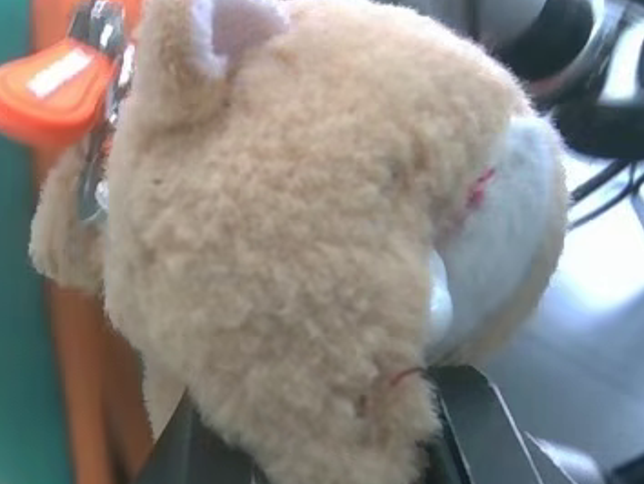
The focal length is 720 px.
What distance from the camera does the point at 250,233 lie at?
68 millimetres

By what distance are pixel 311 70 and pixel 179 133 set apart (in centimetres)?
1.6

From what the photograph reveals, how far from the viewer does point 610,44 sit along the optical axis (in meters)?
0.432

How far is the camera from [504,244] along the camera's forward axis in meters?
0.087

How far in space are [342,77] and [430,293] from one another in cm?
2.5

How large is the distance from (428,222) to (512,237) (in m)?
0.015

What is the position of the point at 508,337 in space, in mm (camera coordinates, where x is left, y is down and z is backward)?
(-24, 13, -95)

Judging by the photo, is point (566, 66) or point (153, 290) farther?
point (566, 66)

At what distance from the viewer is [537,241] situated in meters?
0.090

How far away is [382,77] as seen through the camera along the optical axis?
0.079 meters

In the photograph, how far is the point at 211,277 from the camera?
66mm

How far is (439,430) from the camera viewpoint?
68 mm

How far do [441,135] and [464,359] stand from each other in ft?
0.087

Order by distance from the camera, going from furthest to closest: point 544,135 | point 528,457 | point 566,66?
point 566,66 > point 544,135 > point 528,457

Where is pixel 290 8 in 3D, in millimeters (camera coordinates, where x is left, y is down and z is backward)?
(4, -27, -85)

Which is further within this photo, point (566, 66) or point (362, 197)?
point (566, 66)

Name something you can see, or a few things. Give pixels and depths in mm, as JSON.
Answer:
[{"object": "bear", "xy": [322, 281], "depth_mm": 67}]

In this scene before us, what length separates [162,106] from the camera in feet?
0.247
